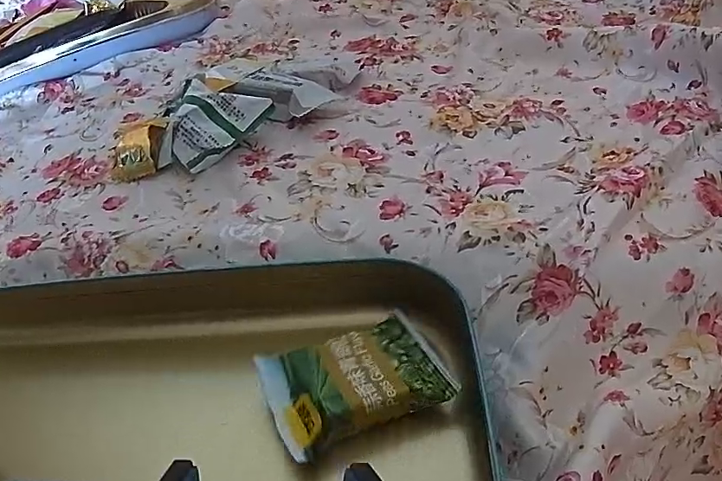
Operator: How long do you think the yellow-and-green snack packet near 359,380 is?
Robot: 71 mm.
Operator: What's the 3D distance the yellow-and-green snack packet near 359,380 to the floral cloth near 667,146?
Robot: 210 mm.
Operator: Tell me the distance between the camera and the yellow-and-green snack packet near 359,380.
Robot: 256 mm.
Operator: What's the z-distance of the floral cloth near 667,146 from the camera?
Robot: 287 mm.
